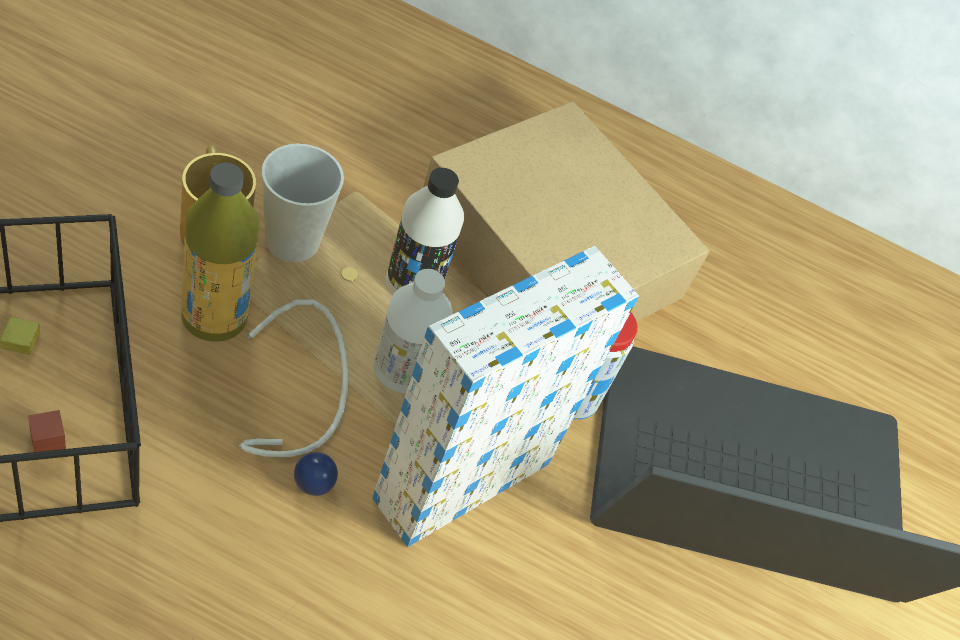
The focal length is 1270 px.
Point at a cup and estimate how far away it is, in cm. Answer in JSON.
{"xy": [300, 183], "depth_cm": 139.6}
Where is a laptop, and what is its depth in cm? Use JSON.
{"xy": [767, 460], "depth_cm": 137.7}
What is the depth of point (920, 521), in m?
1.39
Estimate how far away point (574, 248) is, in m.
1.39
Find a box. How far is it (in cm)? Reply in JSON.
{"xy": [566, 209], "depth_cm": 141.7}
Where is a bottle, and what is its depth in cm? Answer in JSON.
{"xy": [409, 327], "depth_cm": 125.1}
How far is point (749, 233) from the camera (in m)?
1.59
